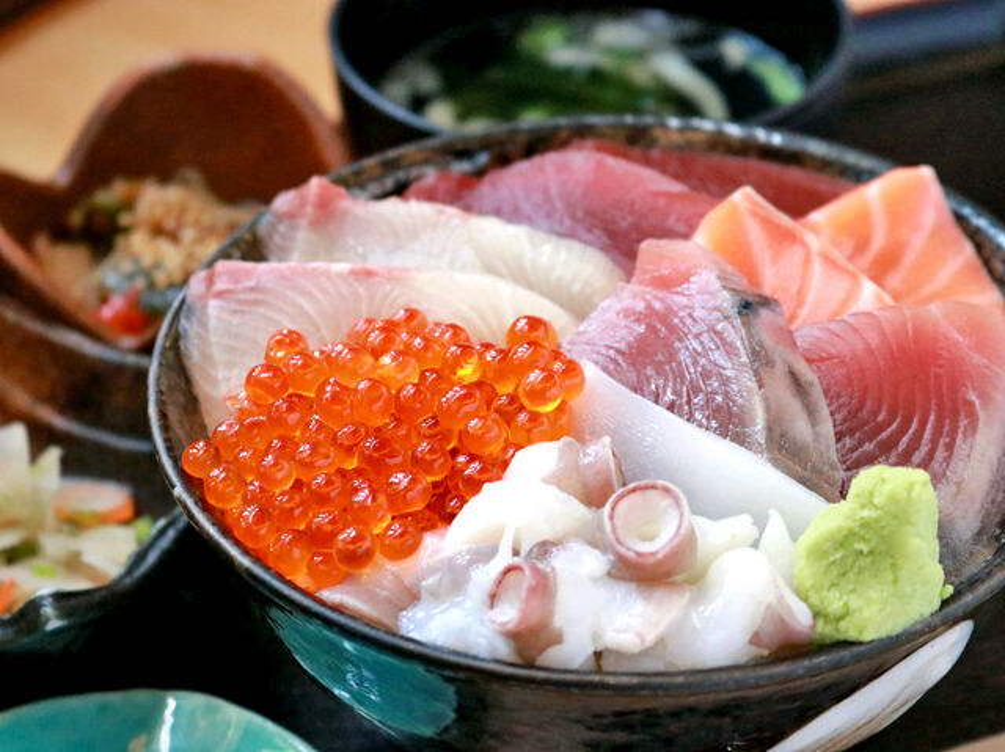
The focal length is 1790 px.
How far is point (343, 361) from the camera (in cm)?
30.1
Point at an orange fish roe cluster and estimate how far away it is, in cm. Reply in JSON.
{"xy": [377, 437], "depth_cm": 29.4}
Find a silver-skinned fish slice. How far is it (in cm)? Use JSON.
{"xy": [713, 360], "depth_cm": 30.0}
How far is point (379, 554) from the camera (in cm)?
28.5
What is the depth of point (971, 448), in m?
0.302
